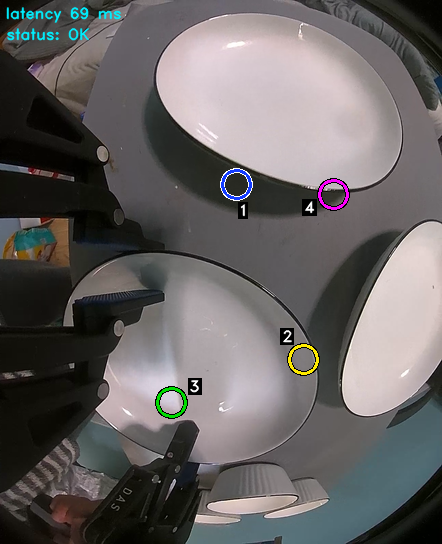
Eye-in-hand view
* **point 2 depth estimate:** 11.4 cm
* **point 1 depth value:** 11.7 cm
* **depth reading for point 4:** 11.1 cm
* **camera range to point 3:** 15.2 cm
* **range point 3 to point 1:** 17.2 cm
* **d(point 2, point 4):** 10.7 cm
